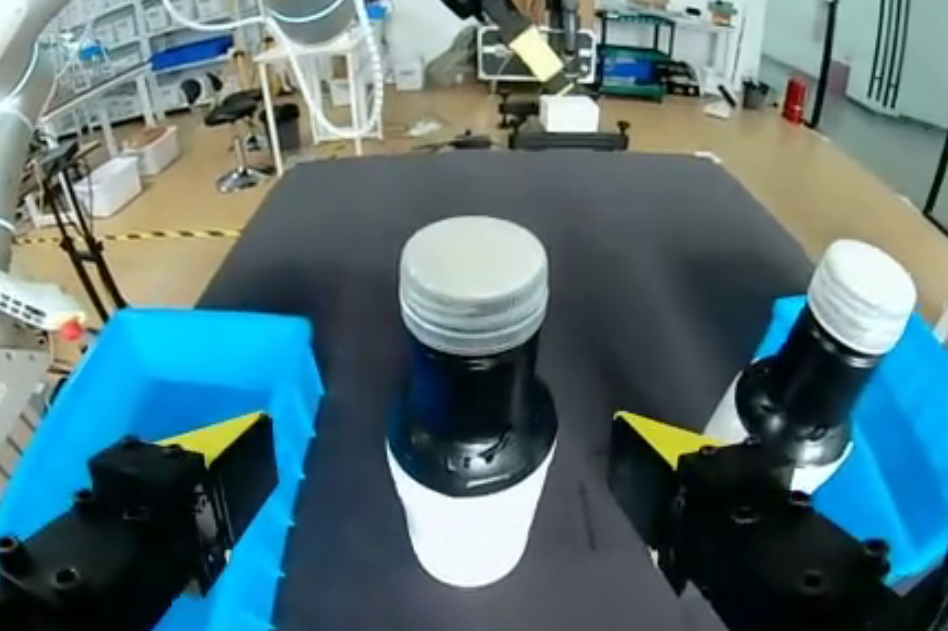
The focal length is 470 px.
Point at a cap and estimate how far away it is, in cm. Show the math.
Position in the image: (471, 271)
Edge pixels: (401, 285), (546, 285)
Span in the image = 546 - 401 = 145 px
Physical span ≈ 3.6 cm
Depth = focal length × physical span / span in the image = 470 × 3.6 / 145 = 11.7 cm
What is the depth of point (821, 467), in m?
0.122
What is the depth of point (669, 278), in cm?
42.9
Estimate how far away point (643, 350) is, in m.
0.352
